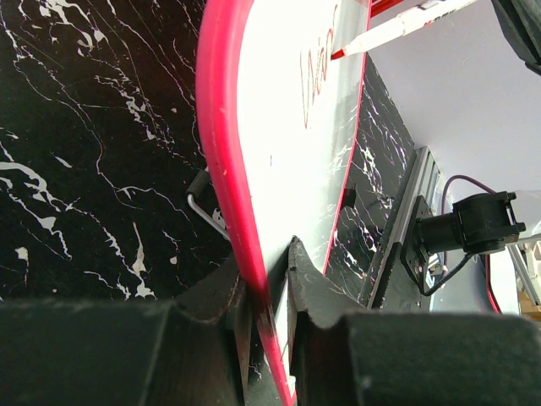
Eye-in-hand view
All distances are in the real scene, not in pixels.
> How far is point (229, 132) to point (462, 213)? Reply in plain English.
Approximately 55.0 centimetres.
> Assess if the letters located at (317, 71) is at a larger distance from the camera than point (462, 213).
No.
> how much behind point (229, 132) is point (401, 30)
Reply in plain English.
Point (401, 30) is farther by 8.8 centimetres.
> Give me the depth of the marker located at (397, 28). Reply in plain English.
Around 14.8 centimetres.
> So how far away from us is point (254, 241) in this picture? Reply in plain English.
Point (254, 241) sits about 8.6 centimetres away.
